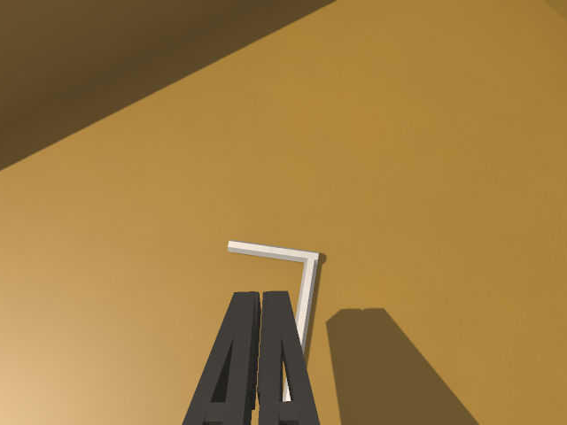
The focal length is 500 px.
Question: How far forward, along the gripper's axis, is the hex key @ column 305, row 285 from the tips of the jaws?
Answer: 2.2 cm

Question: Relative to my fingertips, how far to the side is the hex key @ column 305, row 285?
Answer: right by 1.0 cm

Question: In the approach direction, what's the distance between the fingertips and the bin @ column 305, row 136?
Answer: 6.8 cm

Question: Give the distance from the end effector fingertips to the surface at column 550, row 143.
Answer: 10.8 cm

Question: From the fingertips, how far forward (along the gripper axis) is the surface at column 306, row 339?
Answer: 1.0 cm

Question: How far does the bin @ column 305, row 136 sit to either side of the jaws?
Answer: right by 1.1 cm

